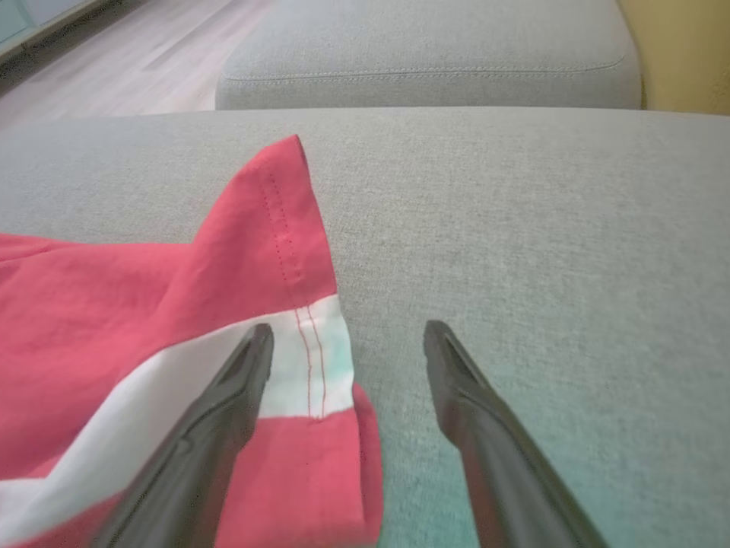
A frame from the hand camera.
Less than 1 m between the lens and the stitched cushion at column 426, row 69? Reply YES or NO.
YES

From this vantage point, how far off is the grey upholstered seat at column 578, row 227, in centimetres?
19.7 cm

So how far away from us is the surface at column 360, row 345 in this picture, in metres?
0.164 m

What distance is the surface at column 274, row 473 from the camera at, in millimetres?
116 mm

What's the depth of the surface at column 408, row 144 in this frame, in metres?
0.274 m

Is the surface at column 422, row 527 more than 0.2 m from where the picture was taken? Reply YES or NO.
NO

